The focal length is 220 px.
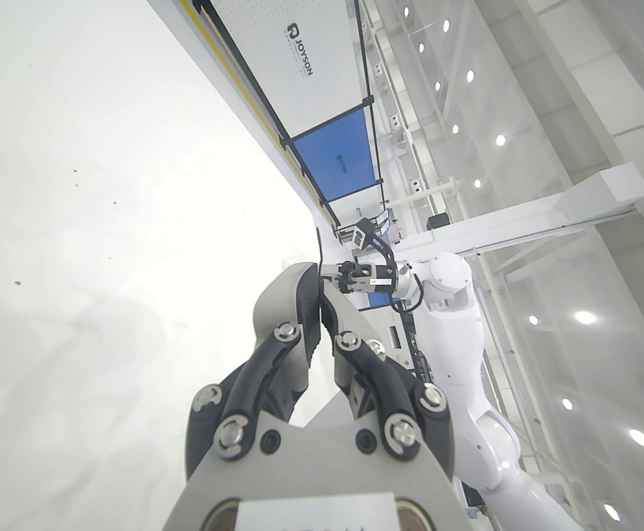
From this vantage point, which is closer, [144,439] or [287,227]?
[144,439]

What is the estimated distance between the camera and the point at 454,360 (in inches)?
15.75

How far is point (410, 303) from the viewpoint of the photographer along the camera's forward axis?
1.440 ft

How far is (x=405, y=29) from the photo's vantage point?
4.01 metres

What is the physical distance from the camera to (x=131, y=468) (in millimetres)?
157

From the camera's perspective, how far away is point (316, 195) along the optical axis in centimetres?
290.1

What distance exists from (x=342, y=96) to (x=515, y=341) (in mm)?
4499

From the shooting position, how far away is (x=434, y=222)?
10.228 ft

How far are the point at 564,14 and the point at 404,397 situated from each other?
4.32 metres

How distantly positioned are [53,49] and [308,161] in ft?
7.78

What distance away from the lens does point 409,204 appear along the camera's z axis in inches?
157.01

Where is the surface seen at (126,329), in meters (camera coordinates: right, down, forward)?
(-0.149, 0.046, 0.177)

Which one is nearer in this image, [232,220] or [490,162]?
[232,220]

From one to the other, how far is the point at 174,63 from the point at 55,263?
294 mm

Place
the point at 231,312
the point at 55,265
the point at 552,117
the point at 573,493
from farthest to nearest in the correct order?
1. the point at 573,493
2. the point at 552,117
3. the point at 231,312
4. the point at 55,265

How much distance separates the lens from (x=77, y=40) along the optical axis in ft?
0.60

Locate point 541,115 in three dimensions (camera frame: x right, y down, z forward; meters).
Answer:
(2.621, -1.801, 2.579)

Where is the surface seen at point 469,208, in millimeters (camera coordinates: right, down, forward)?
(2622, -1046, 3785)

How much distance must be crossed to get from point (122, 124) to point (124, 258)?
12.8cm

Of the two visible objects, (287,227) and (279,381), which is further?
(287,227)

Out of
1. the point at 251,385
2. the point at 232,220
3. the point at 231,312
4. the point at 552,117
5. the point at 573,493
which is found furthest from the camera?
the point at 573,493

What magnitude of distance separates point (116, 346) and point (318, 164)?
8.235ft

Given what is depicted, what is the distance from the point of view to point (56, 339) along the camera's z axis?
0.14 metres
